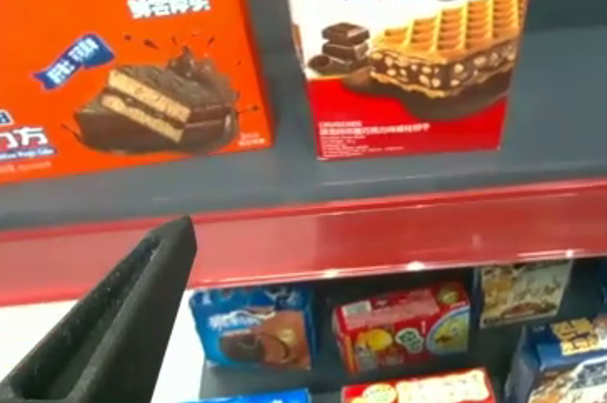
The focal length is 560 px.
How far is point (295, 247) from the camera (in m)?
0.28
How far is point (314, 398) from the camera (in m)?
0.61
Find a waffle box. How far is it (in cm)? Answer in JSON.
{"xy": [406, 29], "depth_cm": 23.4}
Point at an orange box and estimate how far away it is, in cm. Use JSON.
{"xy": [50, 70], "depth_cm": 24.8}
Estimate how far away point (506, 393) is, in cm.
57.8
